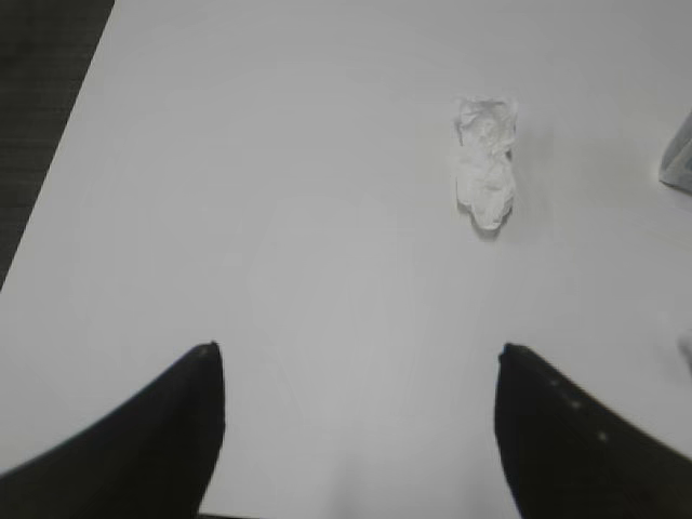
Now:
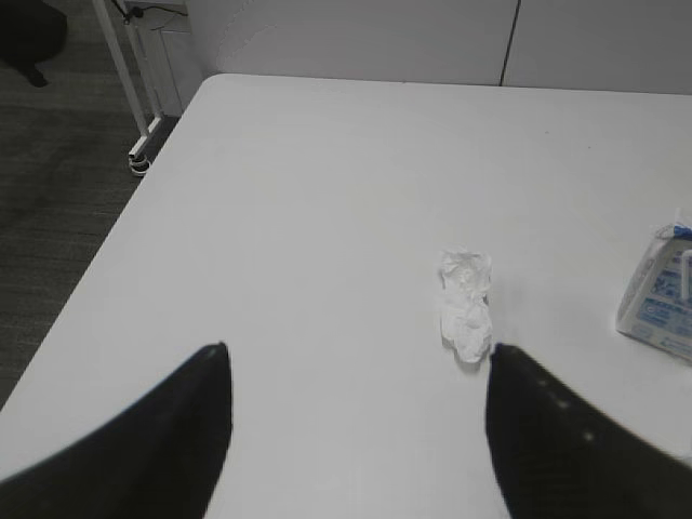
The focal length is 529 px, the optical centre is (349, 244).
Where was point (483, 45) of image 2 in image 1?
out of view
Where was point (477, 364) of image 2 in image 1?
[496, 231]
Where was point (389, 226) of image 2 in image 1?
[397, 68]
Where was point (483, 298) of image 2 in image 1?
[506, 154]
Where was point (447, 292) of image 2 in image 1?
[464, 149]
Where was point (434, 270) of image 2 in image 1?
[449, 122]
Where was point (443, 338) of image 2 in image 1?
[459, 203]
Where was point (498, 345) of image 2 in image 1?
[522, 206]
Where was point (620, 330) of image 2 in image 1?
[663, 180]
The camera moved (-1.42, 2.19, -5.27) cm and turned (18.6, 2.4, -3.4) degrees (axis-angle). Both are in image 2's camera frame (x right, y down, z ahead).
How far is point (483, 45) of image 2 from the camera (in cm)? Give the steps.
In image 1: out of view, so can't triangulate
Depth: about 66.3 cm
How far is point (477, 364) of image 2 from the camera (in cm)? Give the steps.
In image 1: (496, 231)
Lens distortion: small
With the camera's turn undone = (496, 231) rotated by (-18.6, -2.4, 3.4) degrees = (474, 415)
Parallax in y = 415 - 364 = 51 px
Pixels from centre = 415 - 244 = 171 px
Depth = (focal length * move down - pixels from centre * move ahead) / parallax = (529 * 2.19 - 171 * (-5.27)) / 51 = (1158.51 - (-901.17)) / 51 = 2059.68 / 51 = 40.4 cm
